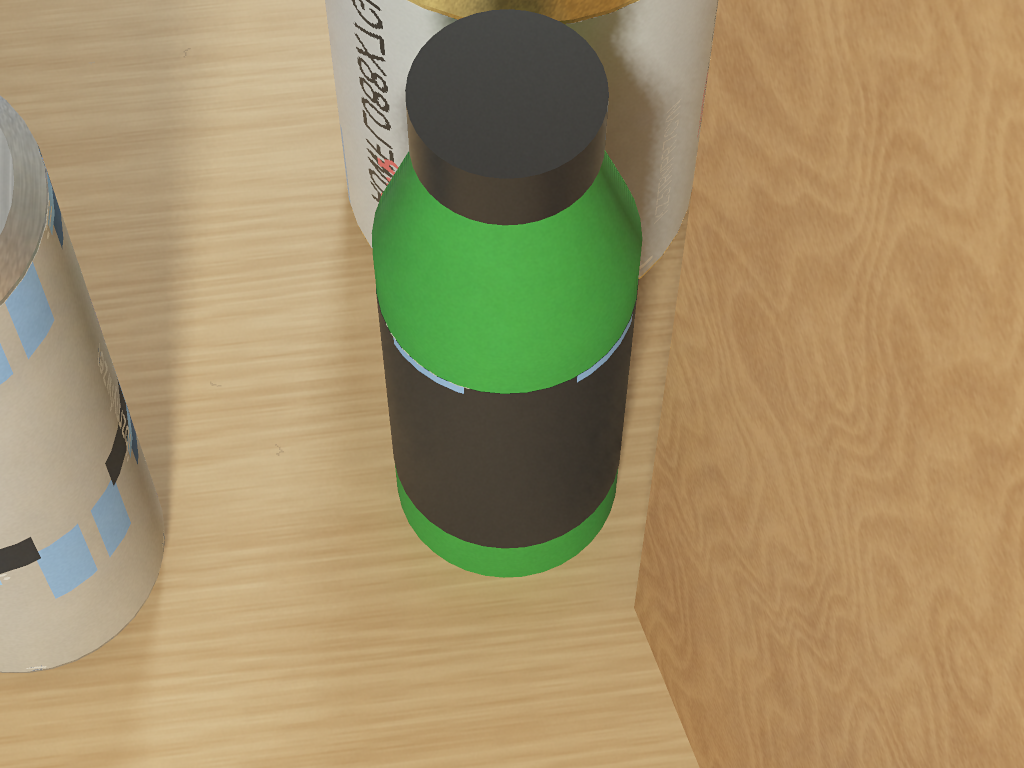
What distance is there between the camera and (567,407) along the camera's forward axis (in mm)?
377

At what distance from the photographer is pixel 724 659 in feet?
1.214

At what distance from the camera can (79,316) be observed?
350 millimetres

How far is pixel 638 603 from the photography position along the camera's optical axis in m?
0.429

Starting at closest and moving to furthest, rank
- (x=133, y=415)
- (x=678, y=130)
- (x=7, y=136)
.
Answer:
(x=7, y=136)
(x=678, y=130)
(x=133, y=415)

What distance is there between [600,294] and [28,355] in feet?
0.293

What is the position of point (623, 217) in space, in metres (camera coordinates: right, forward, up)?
(0.018, 0.355, 0.026)

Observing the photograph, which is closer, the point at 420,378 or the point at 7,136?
the point at 7,136

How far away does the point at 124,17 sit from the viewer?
19.66 inches

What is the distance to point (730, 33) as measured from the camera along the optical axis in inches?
10.28

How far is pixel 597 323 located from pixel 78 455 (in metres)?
0.089

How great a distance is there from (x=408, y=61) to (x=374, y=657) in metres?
0.117

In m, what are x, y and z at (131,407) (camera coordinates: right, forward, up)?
(-0.078, 0.455, -0.005)

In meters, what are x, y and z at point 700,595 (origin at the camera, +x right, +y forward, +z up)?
(0.032, 0.373, -0.035)

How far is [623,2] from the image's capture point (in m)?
0.371

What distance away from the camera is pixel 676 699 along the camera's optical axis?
422 mm

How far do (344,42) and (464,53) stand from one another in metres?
0.079

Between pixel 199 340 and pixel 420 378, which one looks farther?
pixel 199 340

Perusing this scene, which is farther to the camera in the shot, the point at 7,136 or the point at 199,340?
the point at 199,340

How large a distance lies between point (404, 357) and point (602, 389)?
0.115 ft

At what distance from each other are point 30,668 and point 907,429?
0.229 meters

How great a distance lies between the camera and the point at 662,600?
1.331 ft

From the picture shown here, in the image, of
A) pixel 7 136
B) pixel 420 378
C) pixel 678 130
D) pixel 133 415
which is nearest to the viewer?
pixel 7 136
